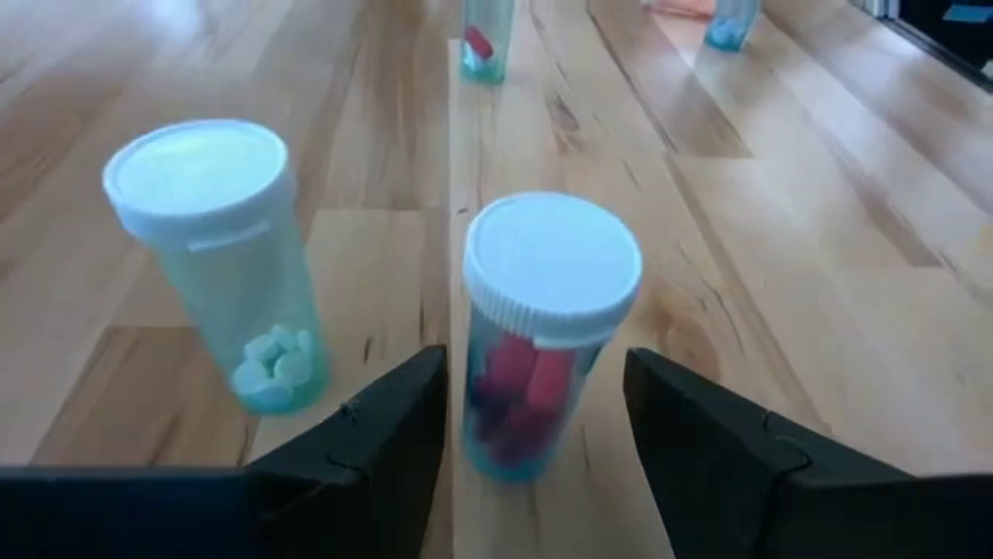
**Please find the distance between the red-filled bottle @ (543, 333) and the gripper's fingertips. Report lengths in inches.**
1.7 inches.

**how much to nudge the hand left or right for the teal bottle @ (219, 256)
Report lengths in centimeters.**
I'd say 5.3 centimeters to the left.

